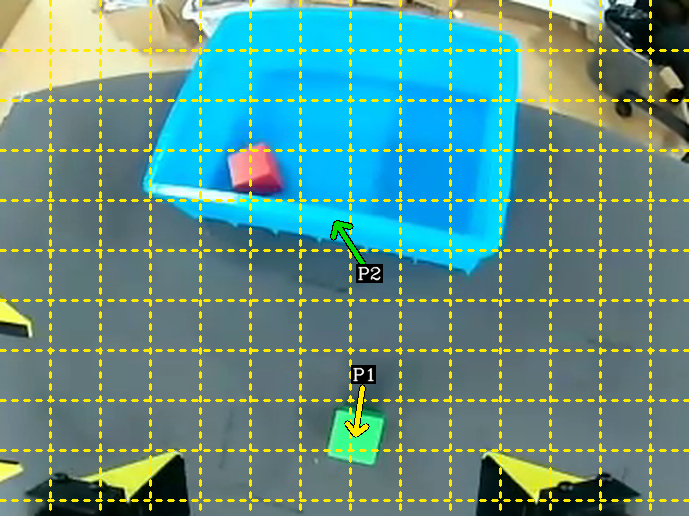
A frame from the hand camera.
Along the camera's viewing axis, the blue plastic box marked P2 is 8.4 in out.
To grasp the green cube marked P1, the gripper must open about 1.2 in.
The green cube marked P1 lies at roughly 9.3 in from the camera.
